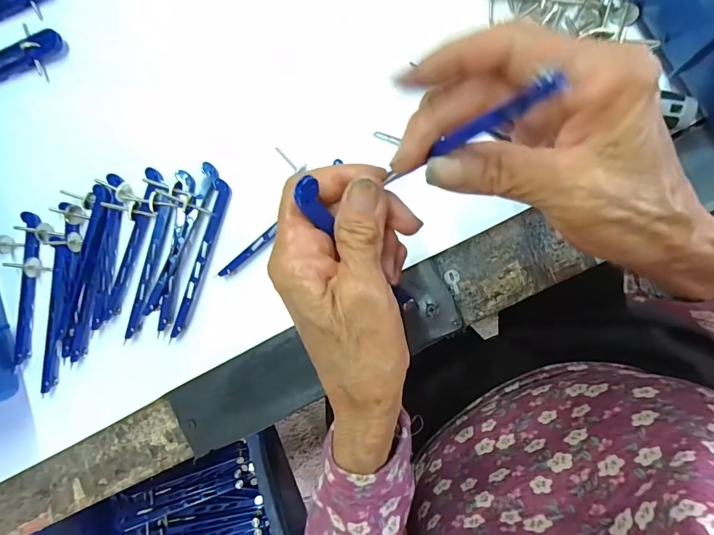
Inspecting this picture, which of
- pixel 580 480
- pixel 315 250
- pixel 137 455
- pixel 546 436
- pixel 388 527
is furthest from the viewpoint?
pixel 137 455

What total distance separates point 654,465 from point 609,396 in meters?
0.050

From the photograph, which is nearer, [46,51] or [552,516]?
[552,516]

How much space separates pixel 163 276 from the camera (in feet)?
0.983

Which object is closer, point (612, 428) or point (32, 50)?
point (612, 428)

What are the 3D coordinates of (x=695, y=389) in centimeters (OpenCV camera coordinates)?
(20.0, 7.2, 23.9)

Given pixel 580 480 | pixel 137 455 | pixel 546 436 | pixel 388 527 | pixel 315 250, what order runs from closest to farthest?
1. pixel 315 250
2. pixel 388 527
3. pixel 580 480
4. pixel 546 436
5. pixel 137 455

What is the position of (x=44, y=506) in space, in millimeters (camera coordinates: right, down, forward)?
(-249, 191, 325)

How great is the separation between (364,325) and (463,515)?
0.156 meters

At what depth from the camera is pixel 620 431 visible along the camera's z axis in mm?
227

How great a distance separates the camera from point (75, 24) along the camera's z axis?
342 millimetres

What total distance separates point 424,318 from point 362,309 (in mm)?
124

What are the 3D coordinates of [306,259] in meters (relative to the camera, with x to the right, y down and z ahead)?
(-0.020, -0.003, 0.164)

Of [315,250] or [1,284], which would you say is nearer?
[315,250]

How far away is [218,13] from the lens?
350mm

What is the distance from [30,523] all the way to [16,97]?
347mm

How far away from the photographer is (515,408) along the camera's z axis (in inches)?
11.16

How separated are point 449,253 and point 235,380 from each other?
179mm

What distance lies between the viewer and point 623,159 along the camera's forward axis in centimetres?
13.7

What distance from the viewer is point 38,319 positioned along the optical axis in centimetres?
32.4

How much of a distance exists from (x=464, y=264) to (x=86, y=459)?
1.057 ft

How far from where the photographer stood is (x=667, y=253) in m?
0.150

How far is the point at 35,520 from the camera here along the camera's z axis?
12.84 inches
